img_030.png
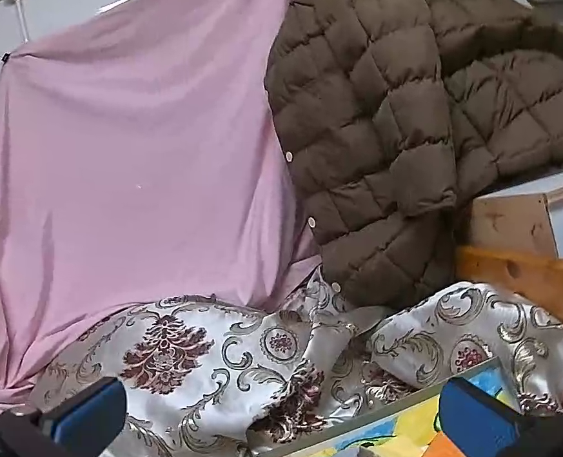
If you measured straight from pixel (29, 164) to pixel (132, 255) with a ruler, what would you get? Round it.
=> Approximately 40 centimetres
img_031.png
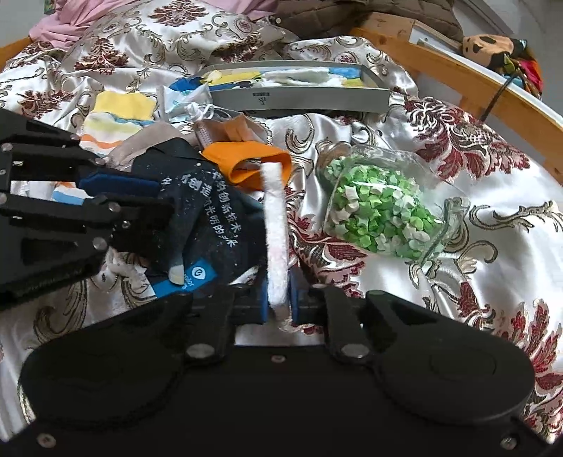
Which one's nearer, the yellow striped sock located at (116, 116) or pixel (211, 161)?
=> Pixel (211, 161)
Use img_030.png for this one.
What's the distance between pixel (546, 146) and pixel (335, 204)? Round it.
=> Approximately 40 centimetres
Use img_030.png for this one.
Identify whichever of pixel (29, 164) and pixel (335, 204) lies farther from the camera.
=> Pixel (29, 164)
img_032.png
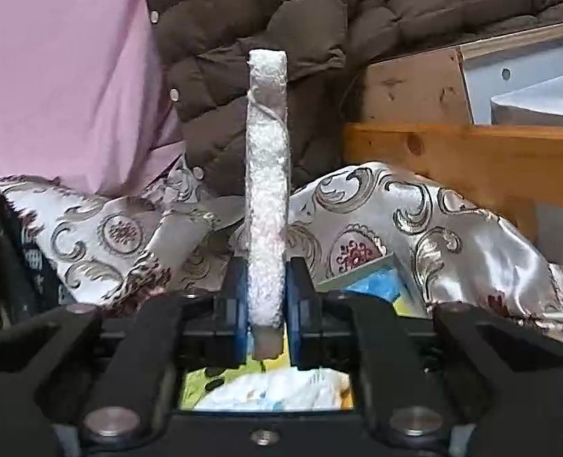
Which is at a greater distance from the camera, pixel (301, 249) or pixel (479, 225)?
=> Pixel (301, 249)
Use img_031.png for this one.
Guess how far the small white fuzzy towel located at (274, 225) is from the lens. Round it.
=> Approximately 13 centimetres
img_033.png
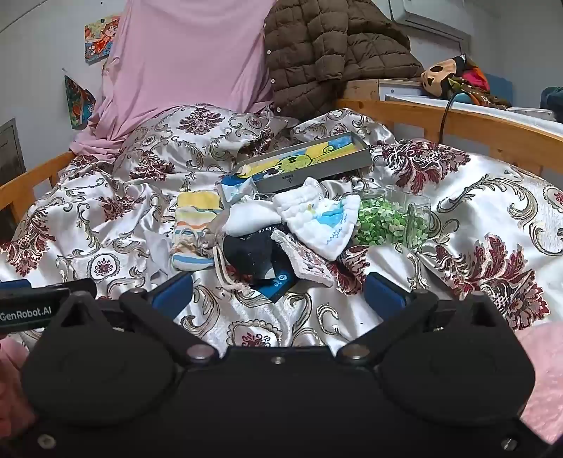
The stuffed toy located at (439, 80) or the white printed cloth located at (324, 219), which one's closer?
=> The white printed cloth
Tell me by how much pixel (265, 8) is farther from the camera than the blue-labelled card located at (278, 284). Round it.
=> Approximately 76 centimetres
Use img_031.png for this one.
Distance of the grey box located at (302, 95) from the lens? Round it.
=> Approximately 34 centimetres
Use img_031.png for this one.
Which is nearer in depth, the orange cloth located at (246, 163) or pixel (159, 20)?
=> The orange cloth located at (246, 163)
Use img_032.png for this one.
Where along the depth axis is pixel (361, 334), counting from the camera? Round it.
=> Approximately 9 centimetres
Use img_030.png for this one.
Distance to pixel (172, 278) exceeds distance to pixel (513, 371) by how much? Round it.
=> Approximately 66 centimetres
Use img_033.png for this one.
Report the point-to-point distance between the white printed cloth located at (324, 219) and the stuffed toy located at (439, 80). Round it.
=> Approximately 58 centimetres
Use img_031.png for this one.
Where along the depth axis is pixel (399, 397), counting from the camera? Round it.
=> Approximately 4 centimetres
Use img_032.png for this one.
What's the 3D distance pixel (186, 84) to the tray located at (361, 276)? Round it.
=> Approximately 51 centimetres
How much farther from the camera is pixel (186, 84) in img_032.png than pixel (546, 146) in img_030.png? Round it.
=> 16 centimetres
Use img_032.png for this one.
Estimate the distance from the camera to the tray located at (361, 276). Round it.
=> Approximately 47 centimetres
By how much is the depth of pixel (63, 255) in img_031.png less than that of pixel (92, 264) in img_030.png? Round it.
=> 107 centimetres
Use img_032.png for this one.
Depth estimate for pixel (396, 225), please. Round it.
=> Approximately 47 centimetres
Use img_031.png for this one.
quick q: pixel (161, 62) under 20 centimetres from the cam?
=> No
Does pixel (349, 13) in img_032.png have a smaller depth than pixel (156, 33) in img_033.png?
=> Yes
